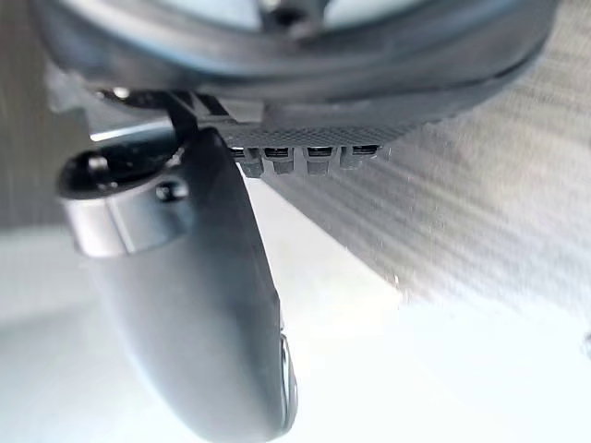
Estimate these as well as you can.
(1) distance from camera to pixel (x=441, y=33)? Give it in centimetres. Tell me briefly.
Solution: The depth of pixel (x=441, y=33) is 4.3 cm.
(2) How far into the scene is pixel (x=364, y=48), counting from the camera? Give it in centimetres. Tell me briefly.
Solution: Pixel (x=364, y=48) has a depth from the camera of 4.4 cm.
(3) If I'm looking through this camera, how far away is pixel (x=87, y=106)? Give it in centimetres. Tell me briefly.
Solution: The z-distance from the camera to pixel (x=87, y=106) is 5.3 cm.
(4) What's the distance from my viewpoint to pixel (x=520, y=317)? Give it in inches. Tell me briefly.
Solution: Pixel (x=520, y=317) lies at roughly 22.0 in from the camera.
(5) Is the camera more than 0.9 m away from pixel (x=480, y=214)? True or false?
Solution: False.
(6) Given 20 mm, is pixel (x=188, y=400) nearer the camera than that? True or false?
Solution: False.
